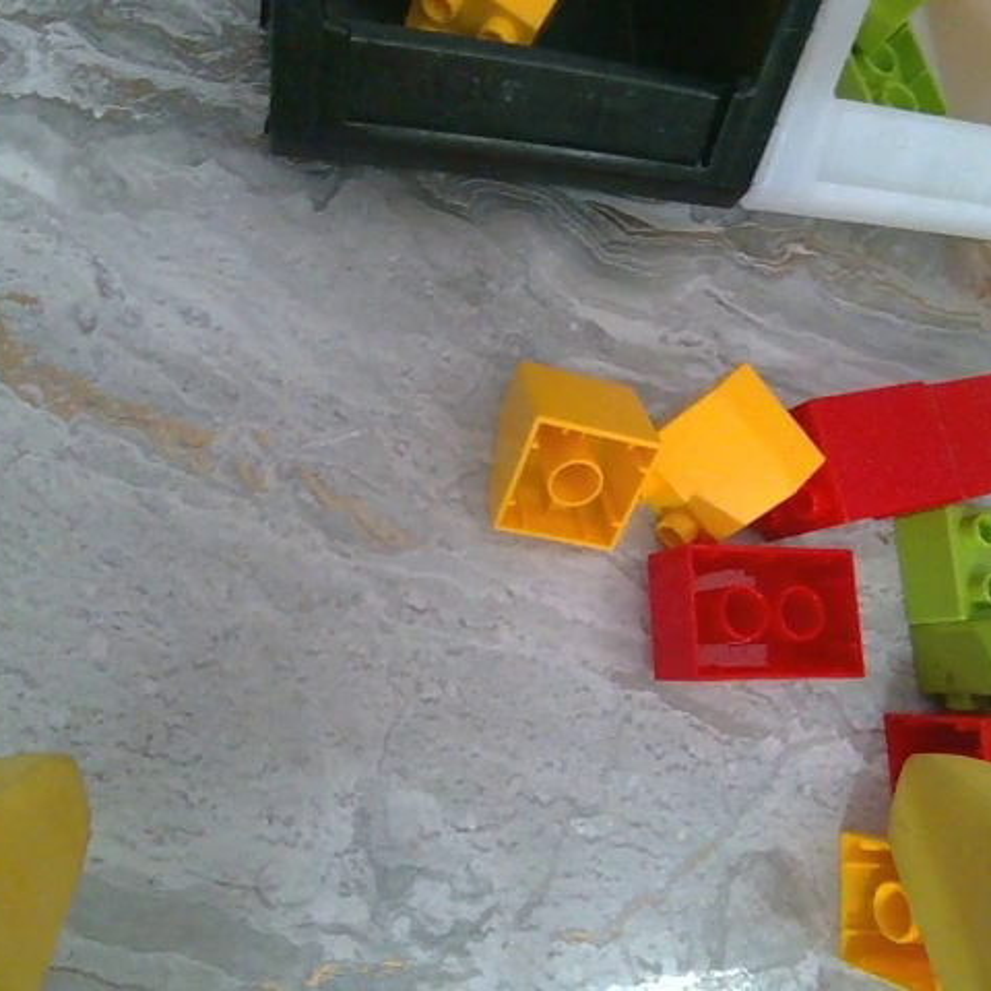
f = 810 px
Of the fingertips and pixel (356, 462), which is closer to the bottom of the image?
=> The fingertips
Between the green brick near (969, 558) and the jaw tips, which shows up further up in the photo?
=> The green brick near (969, 558)
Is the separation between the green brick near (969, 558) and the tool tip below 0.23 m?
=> Yes
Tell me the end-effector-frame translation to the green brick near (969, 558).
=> 0.131 m right, 0.038 m down and 0.123 m forward
